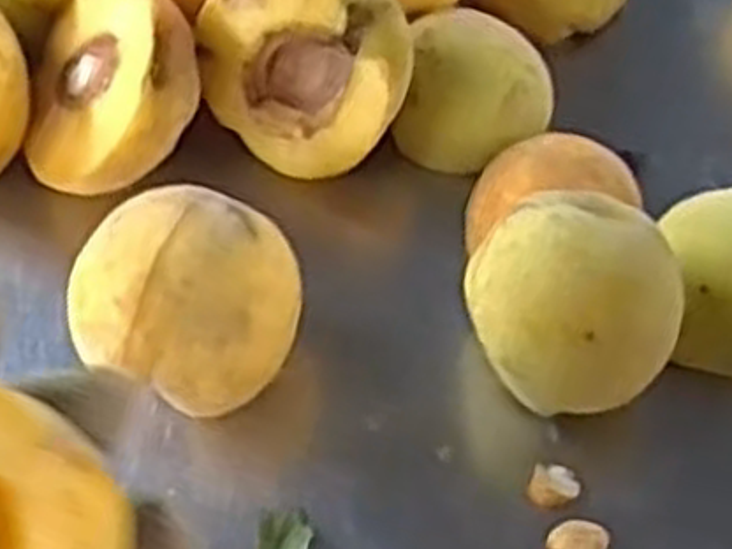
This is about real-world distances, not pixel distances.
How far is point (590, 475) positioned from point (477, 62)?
151 mm

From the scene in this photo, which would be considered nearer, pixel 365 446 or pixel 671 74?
pixel 365 446

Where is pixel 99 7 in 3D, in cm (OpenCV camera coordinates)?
(-8.9, -8.8, 44.6)

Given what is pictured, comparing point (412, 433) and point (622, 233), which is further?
point (412, 433)

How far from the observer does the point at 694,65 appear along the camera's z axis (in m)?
0.49

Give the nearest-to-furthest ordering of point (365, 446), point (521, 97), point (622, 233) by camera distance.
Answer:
point (622, 233) → point (365, 446) → point (521, 97)

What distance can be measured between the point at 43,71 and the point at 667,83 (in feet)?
0.74

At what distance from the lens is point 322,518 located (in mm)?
388

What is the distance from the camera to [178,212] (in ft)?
1.21

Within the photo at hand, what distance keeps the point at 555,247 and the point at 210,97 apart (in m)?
0.15

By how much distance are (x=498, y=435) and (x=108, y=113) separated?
16.3 centimetres

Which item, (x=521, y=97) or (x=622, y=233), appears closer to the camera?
(x=622, y=233)

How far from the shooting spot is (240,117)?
453mm

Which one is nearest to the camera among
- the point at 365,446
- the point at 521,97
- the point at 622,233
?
the point at 622,233

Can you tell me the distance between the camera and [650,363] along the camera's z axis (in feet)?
1.23

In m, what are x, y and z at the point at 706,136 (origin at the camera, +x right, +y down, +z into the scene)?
(0.127, -0.051, 0.472)

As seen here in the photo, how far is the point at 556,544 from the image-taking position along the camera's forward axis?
0.38 metres

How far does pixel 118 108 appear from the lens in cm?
42.3

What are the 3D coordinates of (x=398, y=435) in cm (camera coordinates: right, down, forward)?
(1.0, 5.1, 40.1)

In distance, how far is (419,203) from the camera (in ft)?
1.49

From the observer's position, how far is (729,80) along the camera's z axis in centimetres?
48.6

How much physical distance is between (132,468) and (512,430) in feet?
0.39

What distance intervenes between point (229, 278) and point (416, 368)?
0.08 meters
